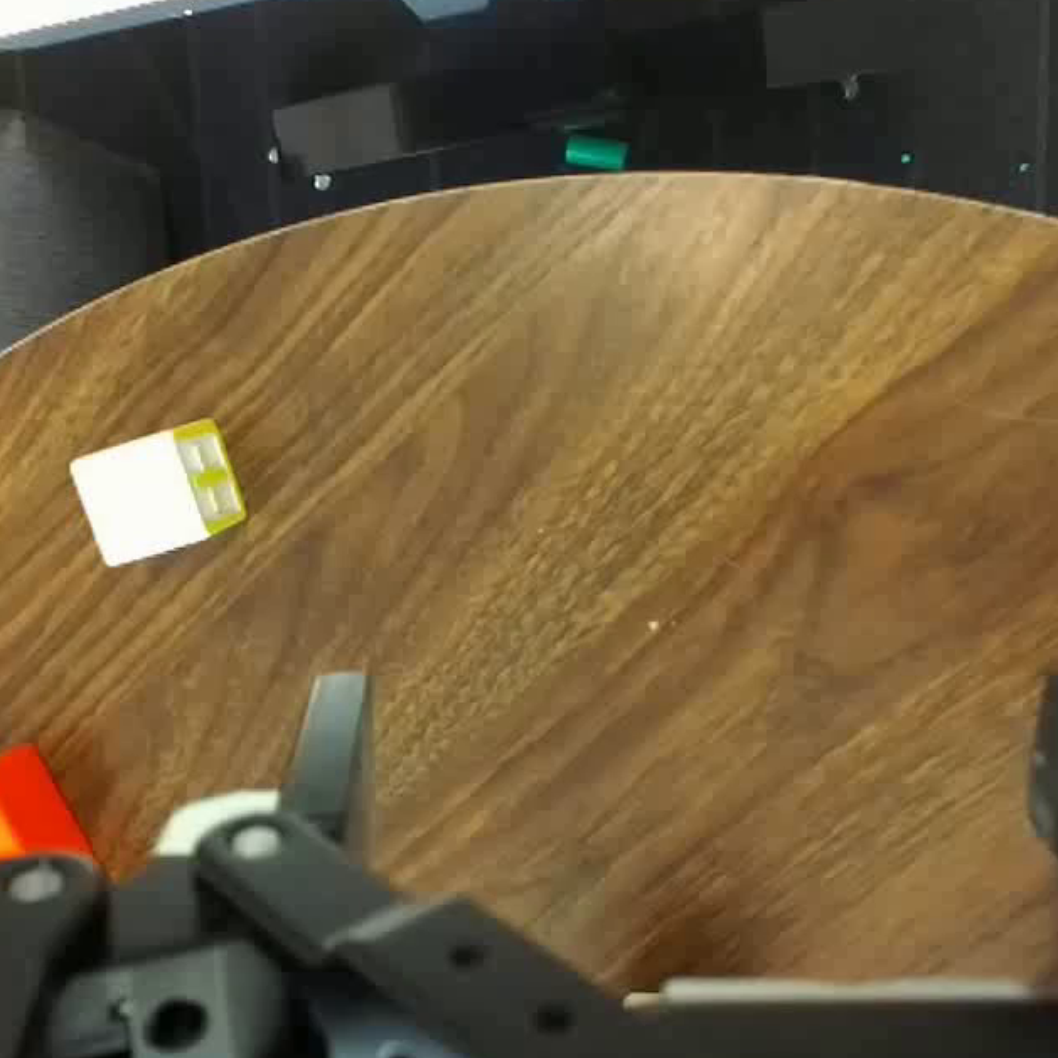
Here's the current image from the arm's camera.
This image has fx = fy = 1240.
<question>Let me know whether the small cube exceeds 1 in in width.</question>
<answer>yes</answer>
